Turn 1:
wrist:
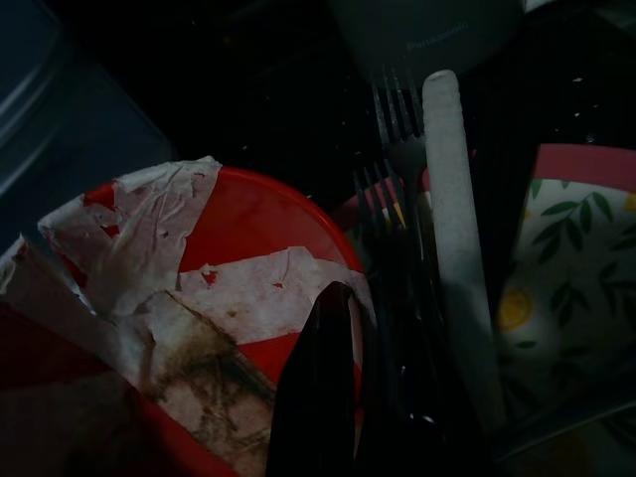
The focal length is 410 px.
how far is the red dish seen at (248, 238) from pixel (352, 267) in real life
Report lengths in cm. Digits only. 5.2
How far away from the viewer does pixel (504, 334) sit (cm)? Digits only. 14.3
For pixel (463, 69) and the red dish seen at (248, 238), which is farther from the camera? pixel (463, 69)
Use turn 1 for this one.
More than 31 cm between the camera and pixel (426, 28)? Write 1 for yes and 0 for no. 0
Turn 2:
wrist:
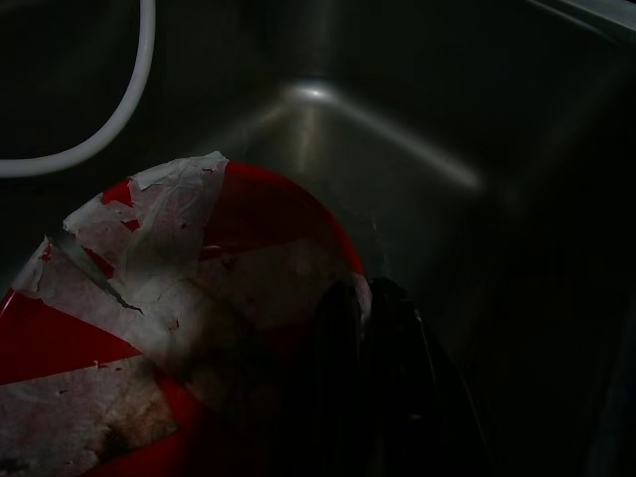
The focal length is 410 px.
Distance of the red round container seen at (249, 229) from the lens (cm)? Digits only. 14.0
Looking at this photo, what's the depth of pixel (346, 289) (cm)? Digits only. 9.5
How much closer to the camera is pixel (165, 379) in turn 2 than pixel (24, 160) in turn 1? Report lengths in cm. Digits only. 4.6
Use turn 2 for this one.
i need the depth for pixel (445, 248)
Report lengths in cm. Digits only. 37.5
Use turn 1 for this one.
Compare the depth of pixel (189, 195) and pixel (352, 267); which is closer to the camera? pixel (352, 267)
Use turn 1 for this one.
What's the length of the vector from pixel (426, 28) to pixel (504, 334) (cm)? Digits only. 16.0
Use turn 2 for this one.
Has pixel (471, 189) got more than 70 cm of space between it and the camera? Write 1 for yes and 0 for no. 0
